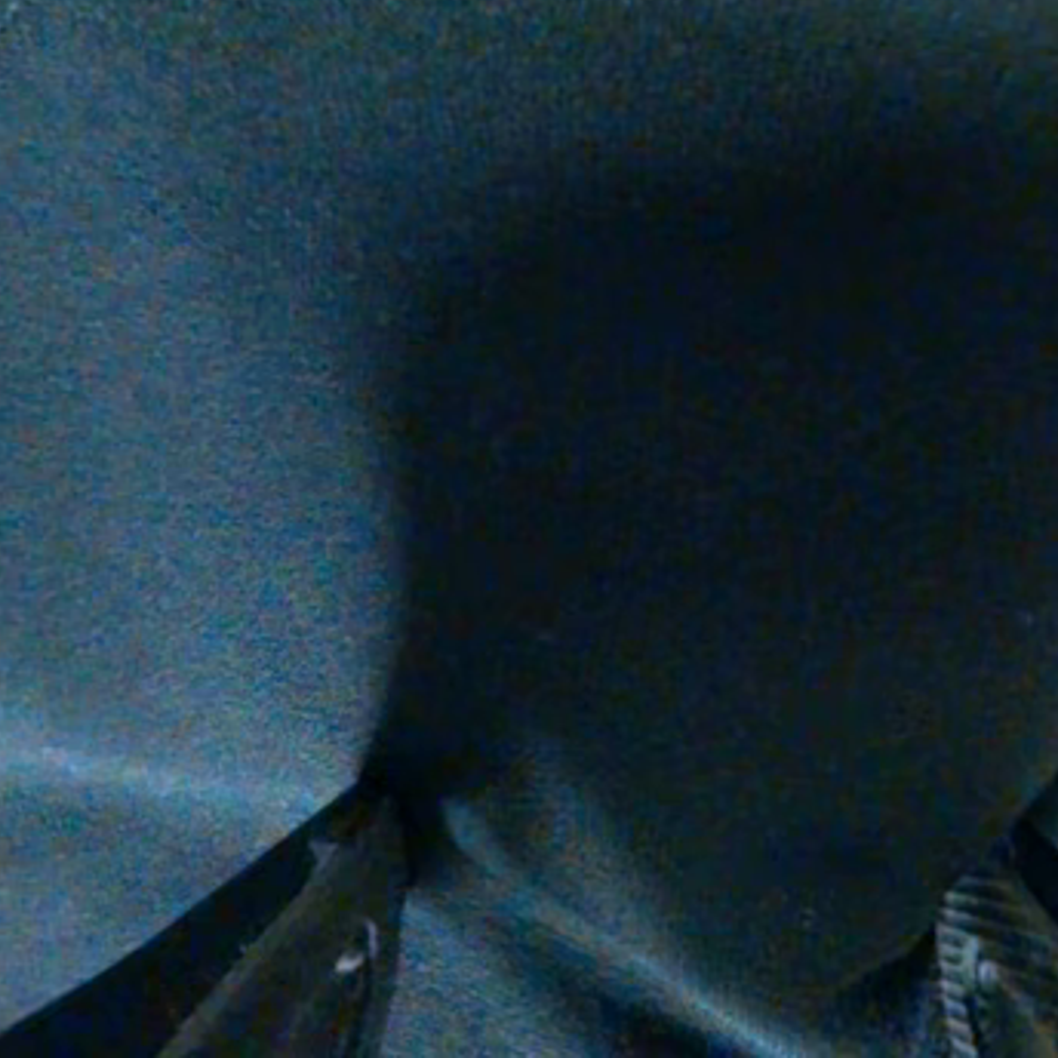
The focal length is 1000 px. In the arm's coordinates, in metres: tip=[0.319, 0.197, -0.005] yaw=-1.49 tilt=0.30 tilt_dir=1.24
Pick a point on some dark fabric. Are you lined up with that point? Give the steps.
Dark fabric: pixel (564, 382)
Going straight down, the gripper lands at: (671, 866)
Gap right in the image: about -0.010 m
Gap up in the image: about 0.046 m
Image right, in the arm's axes = (cos(yaw), sin(yaw)) = (cos(-1.49), sin(-1.49)) = (0.081, -0.997)
Image up, in the arm's axes = (-sin(yaw), cos(yaw)) = (0.997, 0.081)
Move = gap right * image right + gap up * image up = -0.010 * (0.081, -0.997) + 0.046 * (0.997, 0.081) = (0.045, 0.014) m
New position = tip + move = (0.319, 0.197) + (0.045, 0.014) = (0.364, 0.211) m
Distance to move = sqrt(0.045^2 + 0.014^2) = 0.047 m
Lined up (within 0.02 m)? 0.047 >= 0.02, so no
